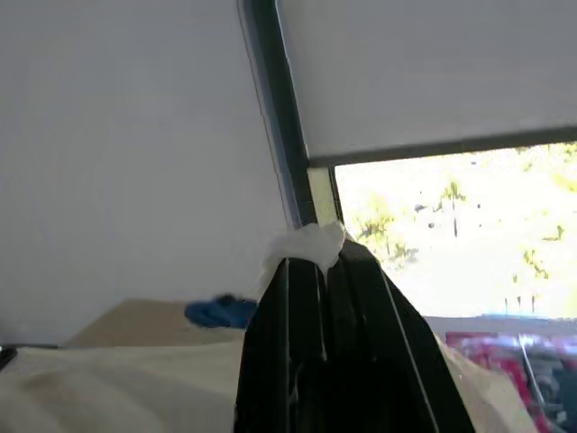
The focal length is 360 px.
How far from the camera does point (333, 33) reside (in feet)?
2.369

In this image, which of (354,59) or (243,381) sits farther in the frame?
(354,59)

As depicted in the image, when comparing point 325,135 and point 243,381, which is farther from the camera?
point 325,135

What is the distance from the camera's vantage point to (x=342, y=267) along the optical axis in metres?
0.081

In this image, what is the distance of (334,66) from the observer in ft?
2.451

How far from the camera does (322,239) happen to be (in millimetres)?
89

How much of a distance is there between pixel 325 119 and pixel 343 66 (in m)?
0.117

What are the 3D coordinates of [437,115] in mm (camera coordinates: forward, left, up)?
(720, -314, 206)

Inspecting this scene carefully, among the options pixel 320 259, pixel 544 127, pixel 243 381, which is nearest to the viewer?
pixel 243 381

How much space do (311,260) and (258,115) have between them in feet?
2.486

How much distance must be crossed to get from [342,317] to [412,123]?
756mm

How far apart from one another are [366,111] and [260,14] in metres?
0.295

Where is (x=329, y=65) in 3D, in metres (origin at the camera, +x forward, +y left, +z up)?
(0.749, -0.098, 0.319)

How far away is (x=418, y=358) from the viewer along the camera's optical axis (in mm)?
62

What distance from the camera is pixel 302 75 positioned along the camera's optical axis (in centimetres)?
77.2

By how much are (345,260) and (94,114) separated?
1.007m

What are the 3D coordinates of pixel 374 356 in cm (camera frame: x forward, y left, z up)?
(6.1, -1.6, -2.4)

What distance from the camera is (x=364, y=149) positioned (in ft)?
2.624

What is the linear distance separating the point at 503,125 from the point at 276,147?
46.6 cm

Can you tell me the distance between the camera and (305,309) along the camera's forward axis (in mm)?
68

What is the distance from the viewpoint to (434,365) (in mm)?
62

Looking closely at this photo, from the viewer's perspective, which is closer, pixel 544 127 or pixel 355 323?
pixel 355 323

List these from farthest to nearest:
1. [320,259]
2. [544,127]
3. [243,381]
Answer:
[544,127], [320,259], [243,381]
